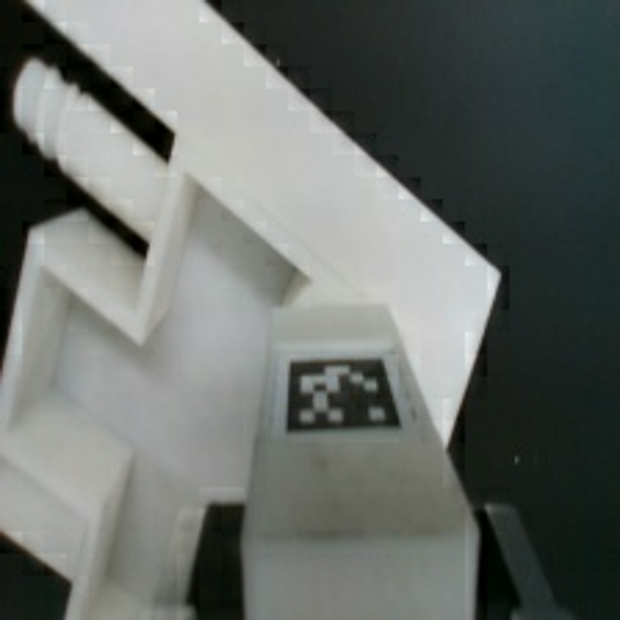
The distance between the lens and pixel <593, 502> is 16.5 centimeters.
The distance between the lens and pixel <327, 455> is 7.0 centimeters.
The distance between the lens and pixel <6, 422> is 13.1 centimeters.
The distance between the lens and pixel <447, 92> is 14.6 centimeters.
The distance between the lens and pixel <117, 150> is 13.1 centimeters.
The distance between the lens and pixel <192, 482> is 16.0 centimeters.
